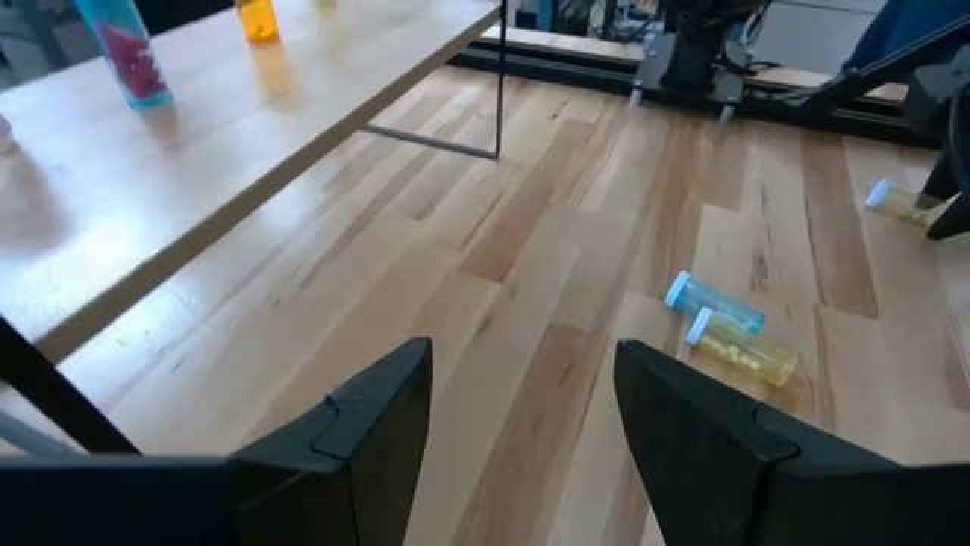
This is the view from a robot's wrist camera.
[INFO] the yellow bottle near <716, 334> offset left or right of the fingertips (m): right 0.139
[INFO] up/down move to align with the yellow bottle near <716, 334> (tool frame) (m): down 0.090
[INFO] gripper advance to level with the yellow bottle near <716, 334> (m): 0.194
